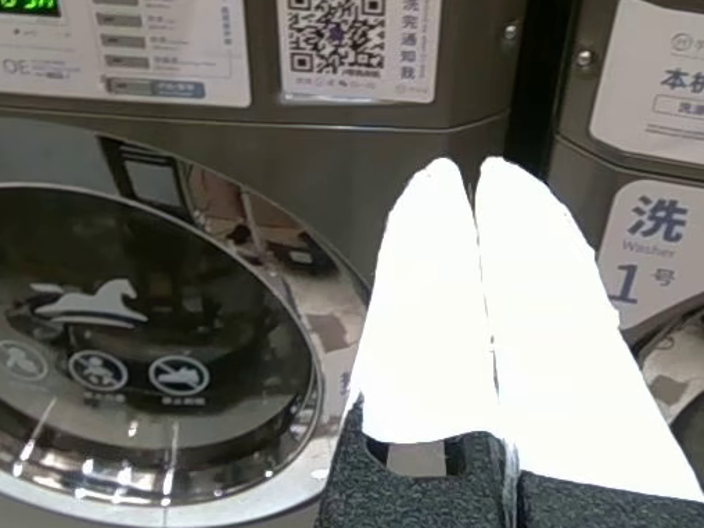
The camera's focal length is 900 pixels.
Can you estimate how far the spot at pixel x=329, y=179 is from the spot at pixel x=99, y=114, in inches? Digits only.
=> 6
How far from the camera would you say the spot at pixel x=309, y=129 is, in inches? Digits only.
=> 24
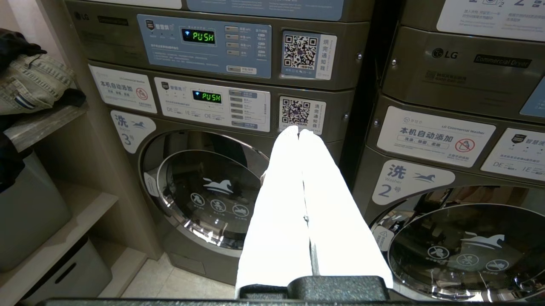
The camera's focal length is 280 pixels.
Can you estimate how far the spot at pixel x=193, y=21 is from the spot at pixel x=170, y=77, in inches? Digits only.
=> 6
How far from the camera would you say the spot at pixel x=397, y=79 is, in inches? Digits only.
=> 21
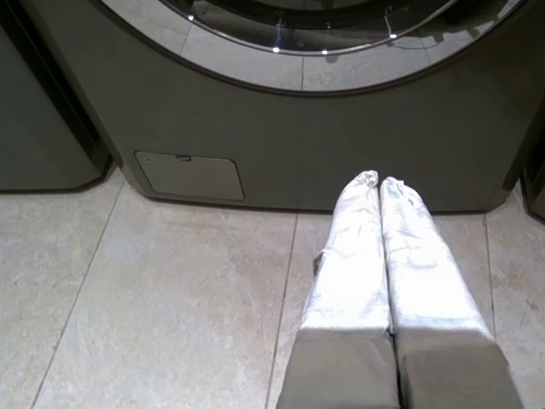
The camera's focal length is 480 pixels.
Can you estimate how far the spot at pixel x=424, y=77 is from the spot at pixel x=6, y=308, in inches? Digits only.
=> 29
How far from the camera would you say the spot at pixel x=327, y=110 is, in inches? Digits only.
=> 25
